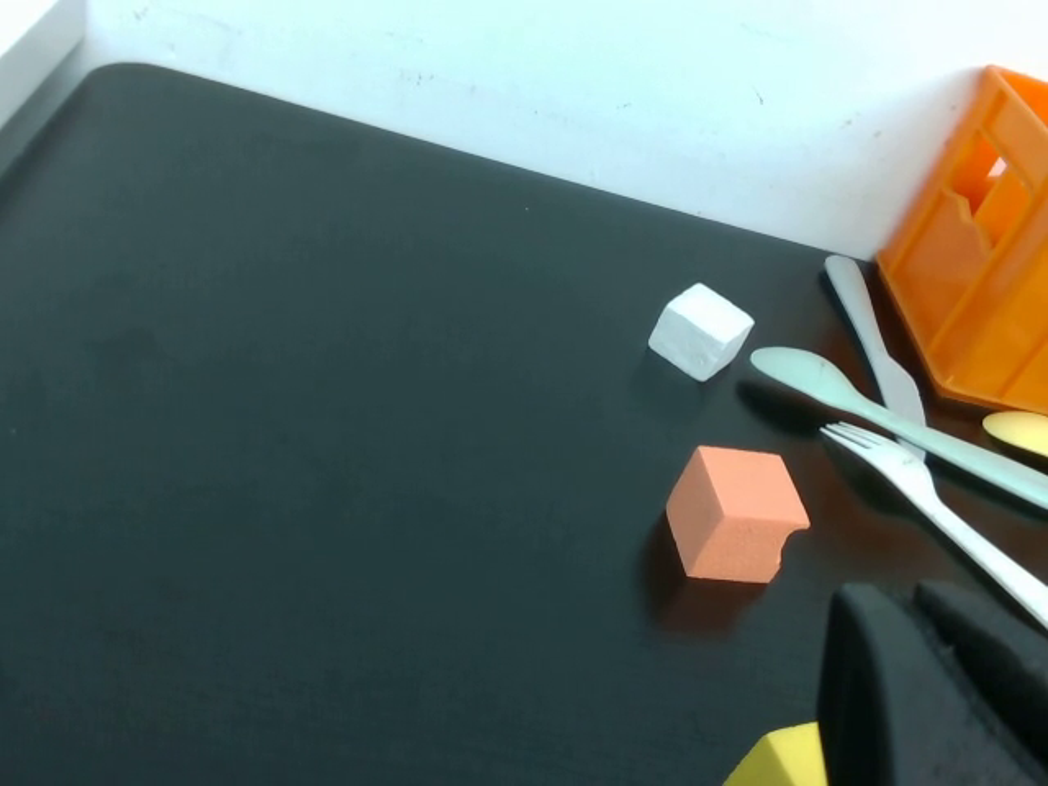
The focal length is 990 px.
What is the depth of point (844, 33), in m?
0.556
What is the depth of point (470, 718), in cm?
30.9
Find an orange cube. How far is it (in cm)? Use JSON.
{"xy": [739, 511], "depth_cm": 36.0}
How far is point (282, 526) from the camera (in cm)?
34.5
